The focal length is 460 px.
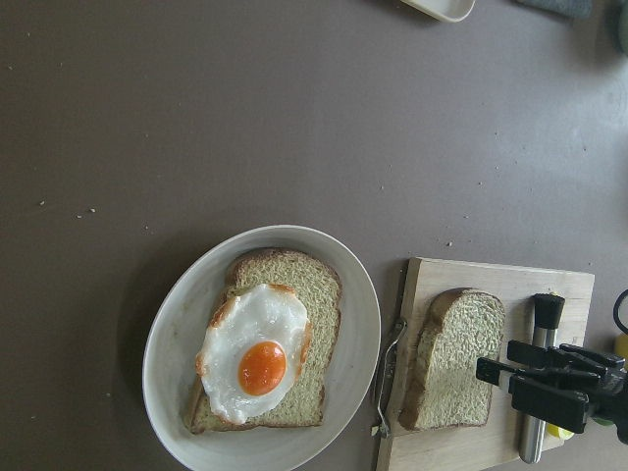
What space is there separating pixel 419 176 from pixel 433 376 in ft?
0.627

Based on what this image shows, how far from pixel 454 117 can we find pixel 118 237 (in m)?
0.333

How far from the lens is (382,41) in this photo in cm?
39.7

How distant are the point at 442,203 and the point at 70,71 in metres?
0.339

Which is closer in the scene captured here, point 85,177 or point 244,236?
point 85,177

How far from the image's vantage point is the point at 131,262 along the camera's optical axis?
307mm

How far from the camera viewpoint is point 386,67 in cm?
40.3

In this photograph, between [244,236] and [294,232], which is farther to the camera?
[294,232]

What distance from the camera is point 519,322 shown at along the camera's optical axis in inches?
20.86

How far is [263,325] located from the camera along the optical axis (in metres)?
0.330

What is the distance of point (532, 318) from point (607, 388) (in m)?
0.167

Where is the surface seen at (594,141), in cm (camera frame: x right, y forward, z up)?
(36.7, 59.7, 12.7)

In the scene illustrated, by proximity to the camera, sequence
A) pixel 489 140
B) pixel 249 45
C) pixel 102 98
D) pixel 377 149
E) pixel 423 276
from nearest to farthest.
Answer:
1. pixel 102 98
2. pixel 249 45
3. pixel 377 149
4. pixel 423 276
5. pixel 489 140

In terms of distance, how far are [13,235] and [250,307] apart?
153 millimetres

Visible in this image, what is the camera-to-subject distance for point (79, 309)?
29.4 cm

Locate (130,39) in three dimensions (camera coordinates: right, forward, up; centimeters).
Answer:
(-11.7, 29.2, 12.7)

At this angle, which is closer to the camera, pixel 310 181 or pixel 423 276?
pixel 310 181

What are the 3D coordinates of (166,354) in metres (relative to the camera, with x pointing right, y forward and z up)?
(-0.104, 0.319, -0.082)

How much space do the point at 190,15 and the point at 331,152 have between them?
146mm

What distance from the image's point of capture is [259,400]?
0.338m

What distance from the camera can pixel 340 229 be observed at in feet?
1.300

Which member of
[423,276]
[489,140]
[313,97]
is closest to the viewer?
[313,97]

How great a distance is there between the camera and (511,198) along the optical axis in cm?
51.9
